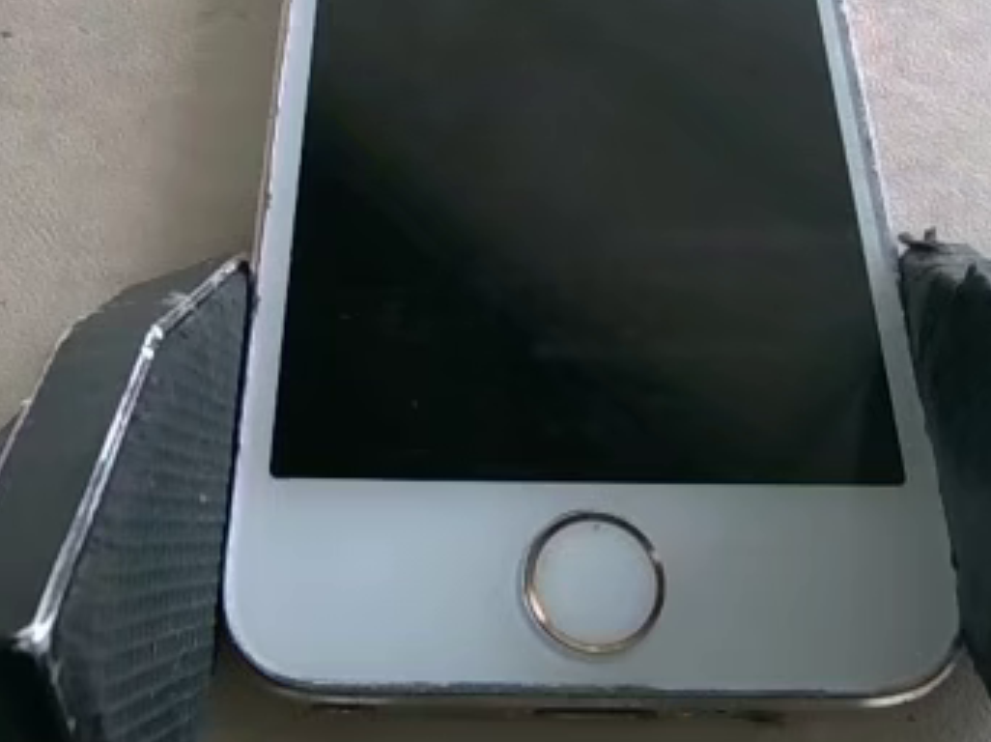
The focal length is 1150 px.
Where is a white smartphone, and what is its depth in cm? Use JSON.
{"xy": [586, 436], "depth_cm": 9.1}
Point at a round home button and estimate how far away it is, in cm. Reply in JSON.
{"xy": [595, 581], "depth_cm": 8.4}
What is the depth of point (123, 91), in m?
0.119
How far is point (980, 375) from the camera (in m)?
0.085
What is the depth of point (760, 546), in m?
0.085
